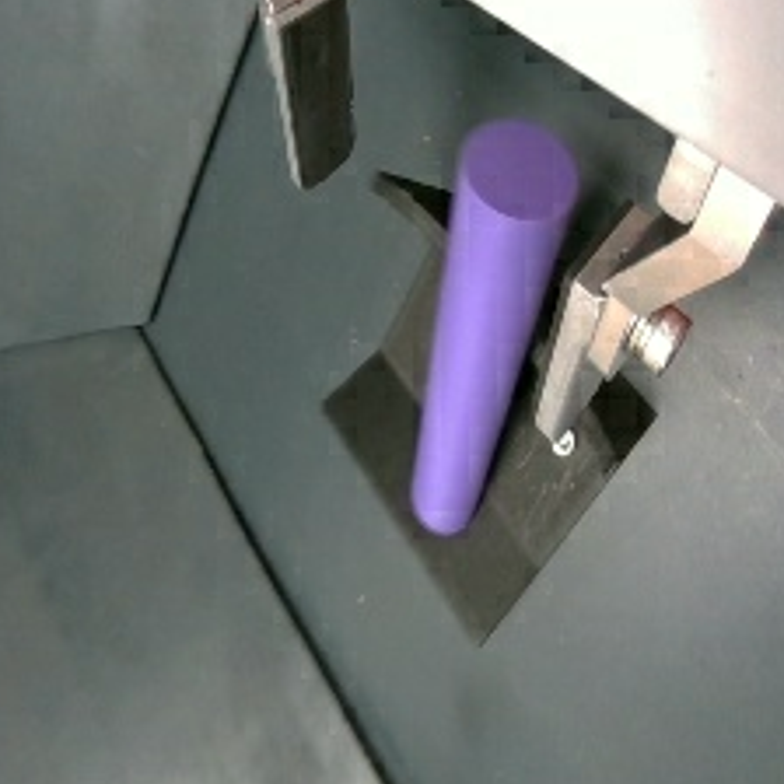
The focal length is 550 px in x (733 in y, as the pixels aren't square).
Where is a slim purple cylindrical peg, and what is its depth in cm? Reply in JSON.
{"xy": [516, 187], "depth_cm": 14.5}
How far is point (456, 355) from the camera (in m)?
0.180
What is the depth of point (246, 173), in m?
0.358
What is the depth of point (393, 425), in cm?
28.6
